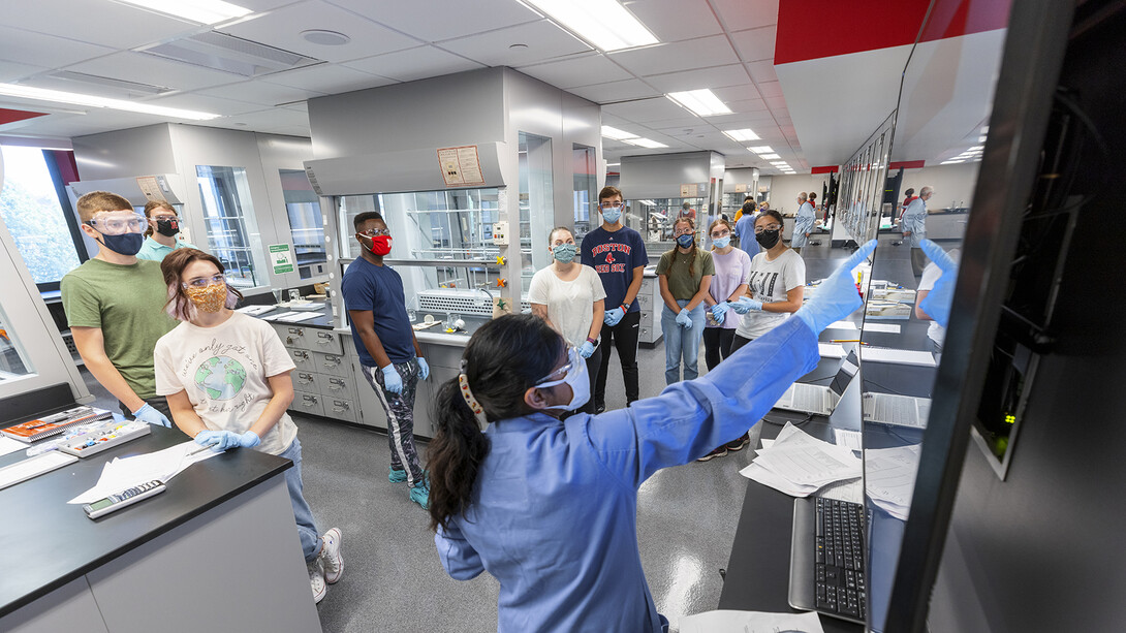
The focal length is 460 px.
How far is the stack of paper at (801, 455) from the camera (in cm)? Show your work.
Edge pixels: (740, 473), (861, 460)
True size: about 38.7 cm
Size in the image = sqrt((861 - 740)^2 + (473 - 460)^2) = 122 px
Distance = focal length * true size / size in the image = 460 * 38.7 / 122 = 145.9 cm
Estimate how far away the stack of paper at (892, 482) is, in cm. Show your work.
Edge pixels: (904, 445), (903, 520)
True size: about 12.5 cm
Size in the image = sqrt((904 - 903)^2 + (520 - 445)^2) = 75 px
Distance = focal length * true size / size in the image = 460 * 12.5 / 75 = 76.7 cm
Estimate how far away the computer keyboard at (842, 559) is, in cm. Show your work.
Edge pixels: (838, 499), (840, 615)
True size: about 26.8 cm
Size in the image = sqrt((840 - 838)^2 + (615 - 499)^2) = 116 px
Distance = focal length * true size / size in the image = 460 * 26.8 / 116 = 106.3 cm
